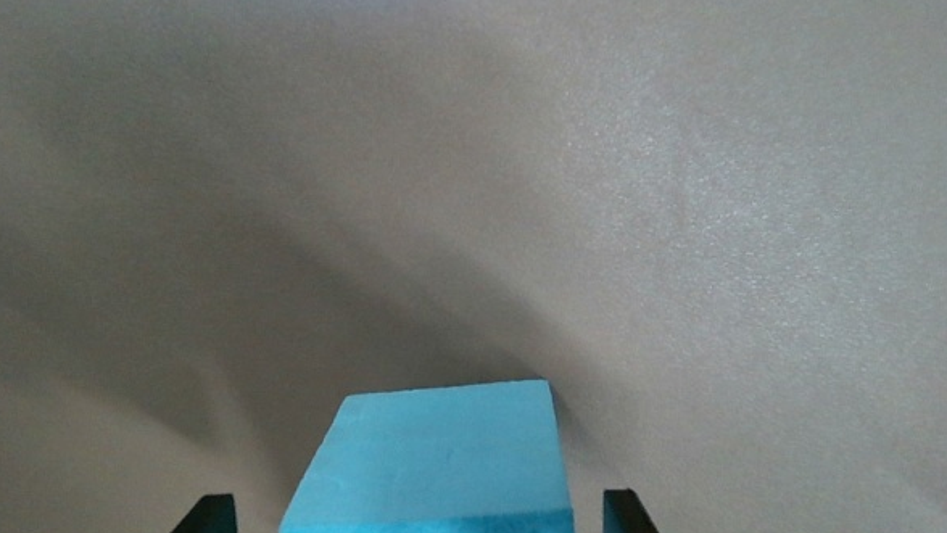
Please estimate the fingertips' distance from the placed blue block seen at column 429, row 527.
I estimate 45 mm.
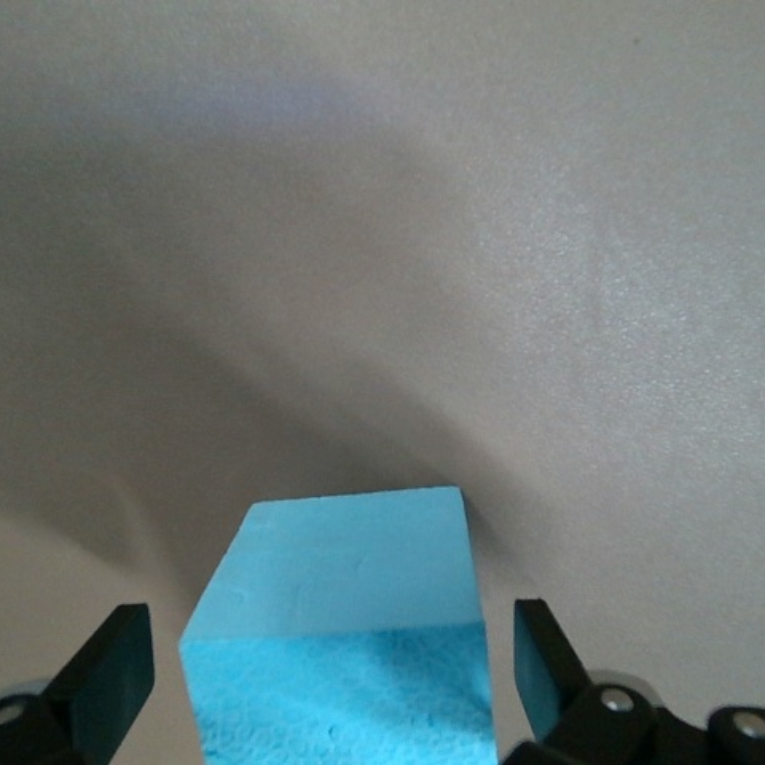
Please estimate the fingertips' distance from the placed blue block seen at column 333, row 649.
I estimate 51 mm.
